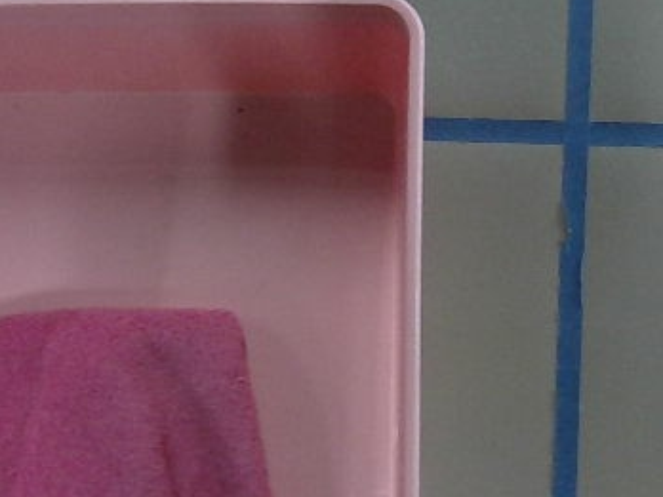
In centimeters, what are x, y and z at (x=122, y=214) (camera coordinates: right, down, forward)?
(-8.9, -1.5, 38.2)

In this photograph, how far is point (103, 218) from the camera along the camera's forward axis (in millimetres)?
382

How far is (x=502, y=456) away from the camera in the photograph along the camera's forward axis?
0.366 meters

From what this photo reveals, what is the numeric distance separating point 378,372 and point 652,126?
6.06 inches

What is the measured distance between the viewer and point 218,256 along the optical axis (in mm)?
378

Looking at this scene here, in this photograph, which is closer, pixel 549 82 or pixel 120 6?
pixel 120 6

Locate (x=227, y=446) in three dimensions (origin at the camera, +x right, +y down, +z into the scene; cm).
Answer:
(-4.1, 7.9, 35.8)

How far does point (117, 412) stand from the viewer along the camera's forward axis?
1.116 feet

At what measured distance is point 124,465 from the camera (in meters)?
0.335

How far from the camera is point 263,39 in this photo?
0.310 meters

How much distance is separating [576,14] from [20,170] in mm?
248

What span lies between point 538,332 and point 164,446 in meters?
0.157

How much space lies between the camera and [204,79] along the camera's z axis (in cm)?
36.0

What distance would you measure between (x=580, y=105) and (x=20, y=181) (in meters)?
0.242

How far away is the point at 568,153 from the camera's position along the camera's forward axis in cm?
36.5

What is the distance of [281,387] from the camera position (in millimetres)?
375

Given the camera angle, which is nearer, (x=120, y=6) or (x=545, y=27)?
(x=120, y=6)

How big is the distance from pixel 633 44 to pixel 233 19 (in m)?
0.175

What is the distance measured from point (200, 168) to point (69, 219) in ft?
0.201

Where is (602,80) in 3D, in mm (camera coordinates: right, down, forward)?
(114, -70, 363)

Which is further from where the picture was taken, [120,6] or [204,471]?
[204,471]
